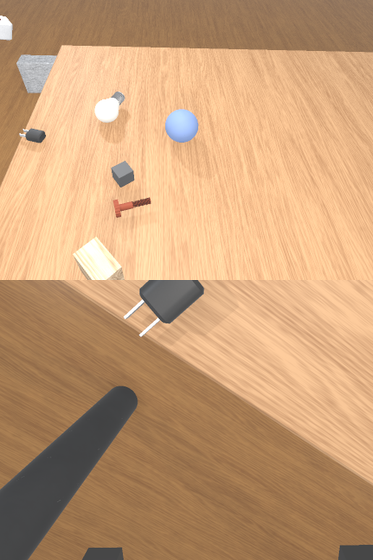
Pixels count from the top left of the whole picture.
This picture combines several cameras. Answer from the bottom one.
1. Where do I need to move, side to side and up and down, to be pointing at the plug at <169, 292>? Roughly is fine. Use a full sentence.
For the TCP to aim directly at the plug at <169, 292>, the required in-plane correction is 3 cm left and 9 cm up.
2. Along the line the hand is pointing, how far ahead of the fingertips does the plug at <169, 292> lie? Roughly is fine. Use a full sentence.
The fingertips would draw level with the plug at <169, 292> after a forward move of 11 cm.
